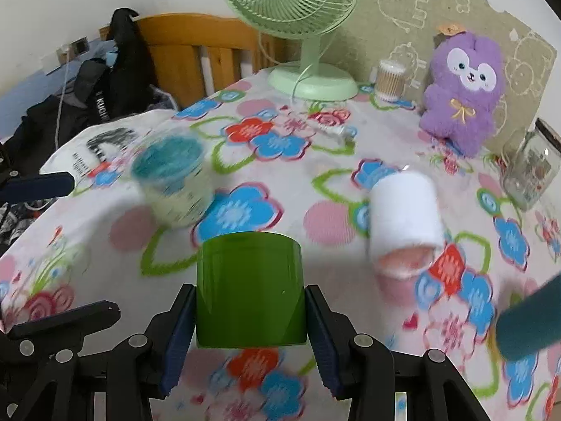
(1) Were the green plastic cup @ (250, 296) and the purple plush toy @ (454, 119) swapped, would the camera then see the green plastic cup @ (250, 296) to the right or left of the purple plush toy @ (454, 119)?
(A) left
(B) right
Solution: B
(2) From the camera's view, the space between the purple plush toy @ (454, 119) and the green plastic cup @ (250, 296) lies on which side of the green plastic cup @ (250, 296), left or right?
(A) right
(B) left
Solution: A
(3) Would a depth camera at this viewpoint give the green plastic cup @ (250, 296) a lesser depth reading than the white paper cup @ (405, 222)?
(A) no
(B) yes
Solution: B
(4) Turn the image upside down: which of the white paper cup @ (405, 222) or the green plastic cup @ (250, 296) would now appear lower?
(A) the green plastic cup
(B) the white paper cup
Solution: B
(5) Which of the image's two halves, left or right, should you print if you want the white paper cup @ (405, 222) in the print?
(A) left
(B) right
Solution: B
